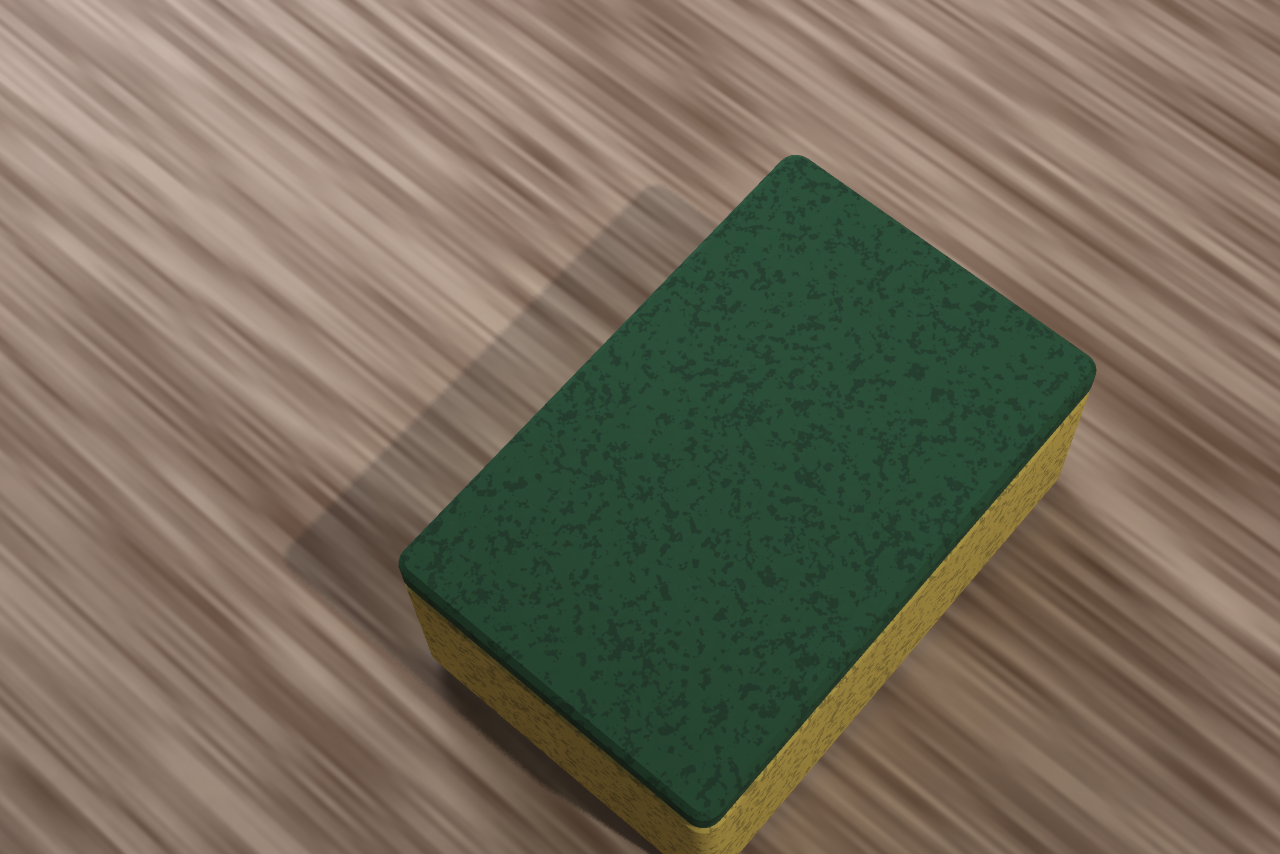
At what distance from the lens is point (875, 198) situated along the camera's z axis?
0.379m

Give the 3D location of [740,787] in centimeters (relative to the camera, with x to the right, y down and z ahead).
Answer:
(1.4, 5.0, 29.4)

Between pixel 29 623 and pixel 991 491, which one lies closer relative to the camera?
pixel 991 491

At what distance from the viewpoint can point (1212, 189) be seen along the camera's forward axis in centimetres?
37.8

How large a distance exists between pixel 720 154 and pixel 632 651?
0.381 ft

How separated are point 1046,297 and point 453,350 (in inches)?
4.07

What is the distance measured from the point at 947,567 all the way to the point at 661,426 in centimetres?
4.8

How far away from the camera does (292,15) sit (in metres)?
0.400

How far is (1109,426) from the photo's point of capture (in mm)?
359

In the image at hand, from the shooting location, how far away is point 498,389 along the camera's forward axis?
1.200 ft

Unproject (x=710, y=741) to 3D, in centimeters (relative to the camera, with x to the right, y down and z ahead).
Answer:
(1.0, 4.4, 29.6)

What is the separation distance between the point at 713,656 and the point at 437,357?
9.3cm

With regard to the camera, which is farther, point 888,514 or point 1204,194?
point 1204,194

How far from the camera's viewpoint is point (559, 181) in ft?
1.256

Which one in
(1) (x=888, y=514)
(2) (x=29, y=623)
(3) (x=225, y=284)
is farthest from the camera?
(3) (x=225, y=284)

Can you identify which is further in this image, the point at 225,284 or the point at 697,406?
the point at 225,284

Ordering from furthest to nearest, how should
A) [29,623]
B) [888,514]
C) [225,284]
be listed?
[225,284]
[29,623]
[888,514]

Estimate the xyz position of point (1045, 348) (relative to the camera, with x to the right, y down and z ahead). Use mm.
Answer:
(61, -12, 320)

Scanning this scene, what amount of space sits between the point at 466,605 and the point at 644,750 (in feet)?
0.110

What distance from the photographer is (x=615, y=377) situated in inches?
12.62

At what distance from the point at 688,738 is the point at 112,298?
0.471ft

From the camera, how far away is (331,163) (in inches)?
15.20

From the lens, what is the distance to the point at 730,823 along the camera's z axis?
1.001 feet
